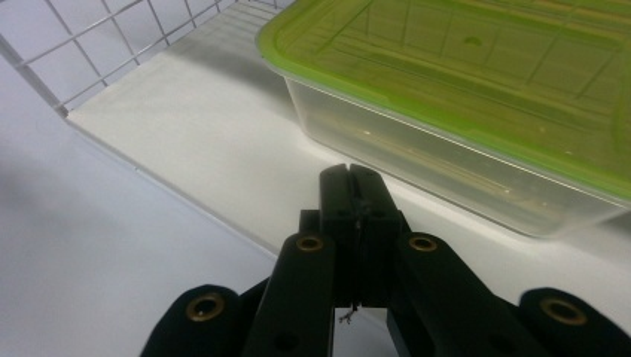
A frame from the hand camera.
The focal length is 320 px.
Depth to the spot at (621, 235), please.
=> about 5.2 inches
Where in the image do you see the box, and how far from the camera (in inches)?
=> (478, 97), 7.1 inches
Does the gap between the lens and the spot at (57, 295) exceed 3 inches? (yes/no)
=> yes
